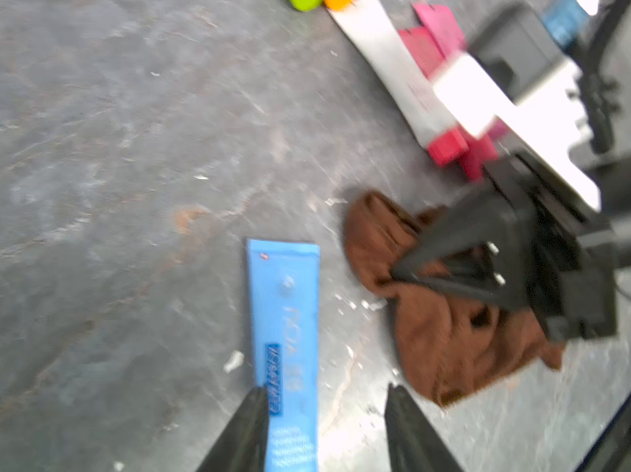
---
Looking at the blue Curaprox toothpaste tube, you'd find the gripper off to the right in this shot.
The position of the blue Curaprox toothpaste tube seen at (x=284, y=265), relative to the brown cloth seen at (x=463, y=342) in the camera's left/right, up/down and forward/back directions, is 4.5 inches left, 1.9 inches up and 0.4 inches back.
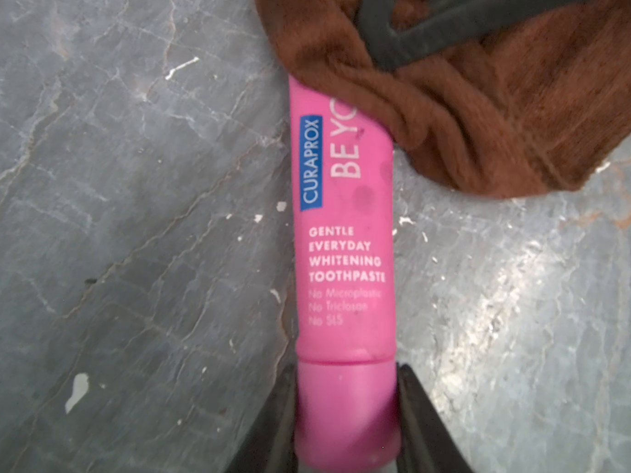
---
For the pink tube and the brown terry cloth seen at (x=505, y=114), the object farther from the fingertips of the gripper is the brown terry cloth.
